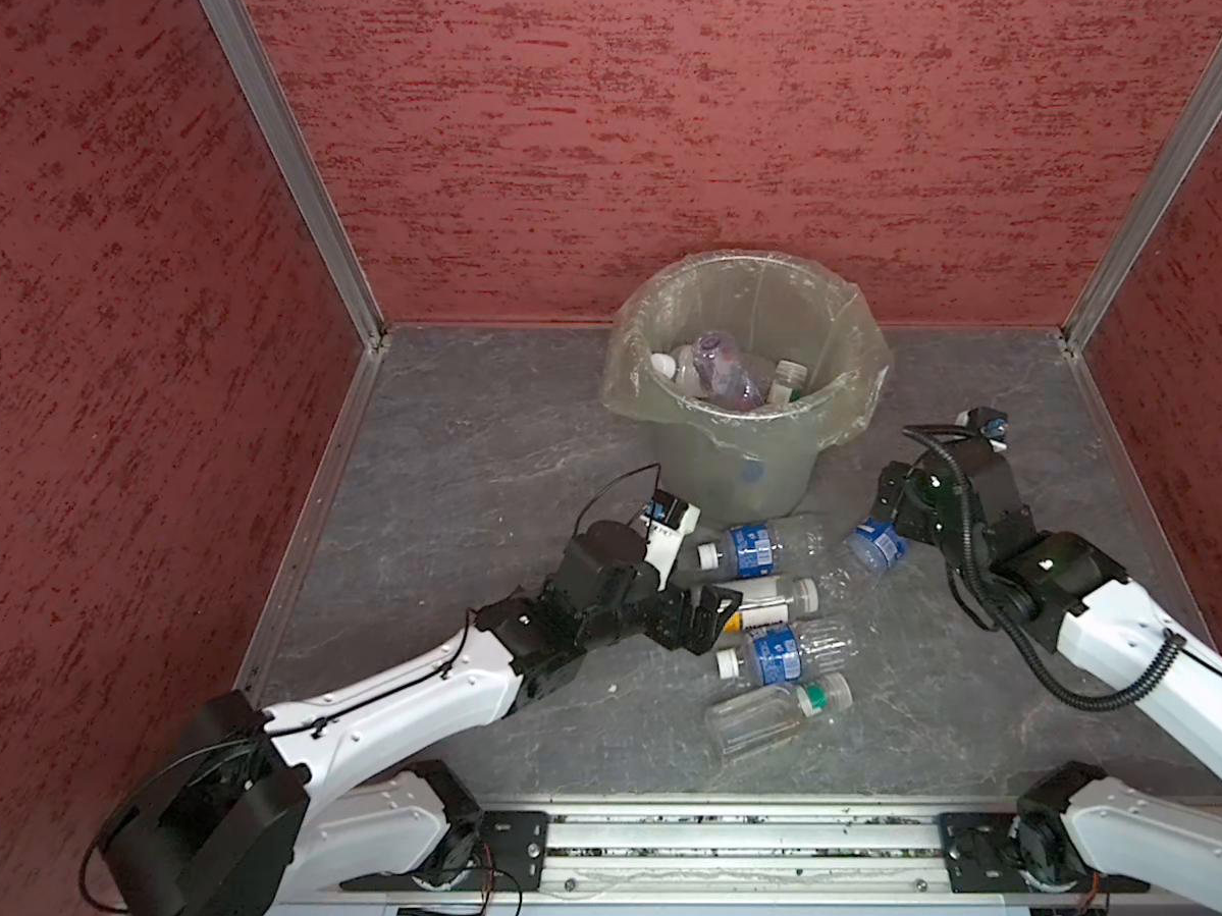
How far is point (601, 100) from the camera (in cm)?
95.3
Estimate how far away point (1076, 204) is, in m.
1.086
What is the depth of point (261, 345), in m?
0.968
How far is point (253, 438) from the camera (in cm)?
95.4
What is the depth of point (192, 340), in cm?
83.1
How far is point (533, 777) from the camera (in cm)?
80.7
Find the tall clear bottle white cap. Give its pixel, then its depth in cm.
(721, 371), 91.3 cm
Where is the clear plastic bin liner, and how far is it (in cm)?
(744, 341), 101.6 cm
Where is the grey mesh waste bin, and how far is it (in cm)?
(752, 364), 100.0 cm
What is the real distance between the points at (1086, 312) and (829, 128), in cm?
57.5
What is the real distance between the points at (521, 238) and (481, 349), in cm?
20.7
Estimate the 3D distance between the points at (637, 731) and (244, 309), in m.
0.710
